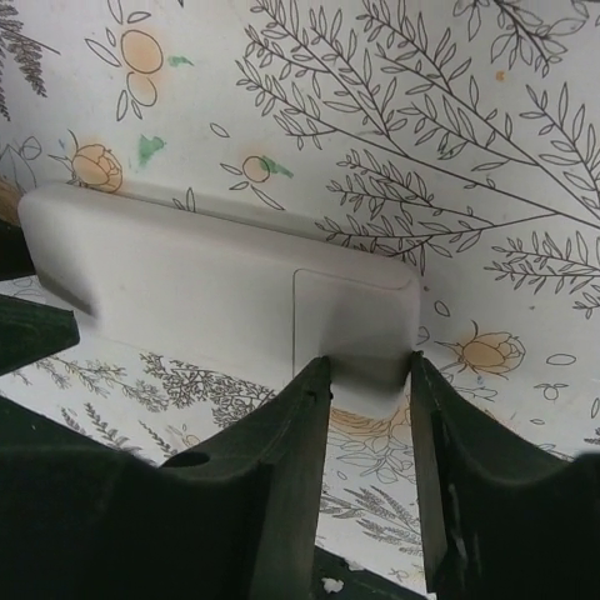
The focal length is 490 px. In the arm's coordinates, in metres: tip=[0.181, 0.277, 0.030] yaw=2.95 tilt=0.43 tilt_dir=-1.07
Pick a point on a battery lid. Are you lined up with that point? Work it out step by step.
Battery lid: at (349, 306)
Going straight down, the gripper lands at: (369, 368)
Gap right in the picture ≈ -0.005 m
Gap up in the picture ≈ 0.022 m
Picture right, in the arm's axes = (cos(yaw), sin(yaw)) = (cos(2.95), sin(2.95)) = (-0.982, 0.190)
Picture up, in the arm's axes = (-sin(yaw), cos(yaw)) = (-0.190, -0.982)
Move = gap right × picture right + gap up × picture up = -0.005 × (-0.982, 0.190) + 0.022 × (-0.190, -0.982) = (0.001, -0.023) m
New position = tip + move = (0.181, 0.277) + (0.001, -0.023) = (0.182, 0.254) m
Distance to move = √(0.001² + (-0.023)²) = 0.023 m
Lined up (within 0.02 m)? 0.023 ≥ 0.02, so no
